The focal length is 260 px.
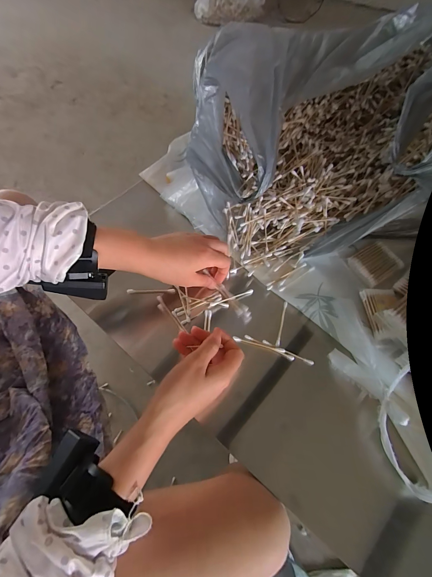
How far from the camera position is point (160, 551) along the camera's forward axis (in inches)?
8.94

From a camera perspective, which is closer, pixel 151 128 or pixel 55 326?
pixel 55 326

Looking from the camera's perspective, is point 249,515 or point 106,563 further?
point 249,515

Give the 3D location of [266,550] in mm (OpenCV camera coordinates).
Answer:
(45, 234, 232)

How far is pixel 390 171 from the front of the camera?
0.364m

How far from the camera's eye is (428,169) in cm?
28.5

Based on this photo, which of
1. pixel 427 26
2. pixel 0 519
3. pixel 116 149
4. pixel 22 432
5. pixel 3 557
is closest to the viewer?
pixel 3 557

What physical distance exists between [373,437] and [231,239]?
330 millimetres

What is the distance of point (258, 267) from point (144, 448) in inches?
11.15

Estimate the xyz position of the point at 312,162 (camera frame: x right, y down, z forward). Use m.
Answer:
(0.160, -0.209, 0.430)

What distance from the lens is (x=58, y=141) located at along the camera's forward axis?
1.544 m

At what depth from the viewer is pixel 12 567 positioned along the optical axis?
18.1cm

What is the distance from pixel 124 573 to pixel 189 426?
1.806ft

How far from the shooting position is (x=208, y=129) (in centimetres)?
36.5

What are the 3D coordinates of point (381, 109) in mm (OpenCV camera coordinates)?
(288, -311, 451)

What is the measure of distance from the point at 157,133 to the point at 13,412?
5.682ft

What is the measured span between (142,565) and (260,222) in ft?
1.360

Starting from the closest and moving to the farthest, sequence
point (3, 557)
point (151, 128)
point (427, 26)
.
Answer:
point (3, 557), point (427, 26), point (151, 128)

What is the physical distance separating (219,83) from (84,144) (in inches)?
58.09

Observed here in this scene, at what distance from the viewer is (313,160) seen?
430 mm

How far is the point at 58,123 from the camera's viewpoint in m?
1.608

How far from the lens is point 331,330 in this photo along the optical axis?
350mm

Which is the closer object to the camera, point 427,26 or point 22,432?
point 22,432
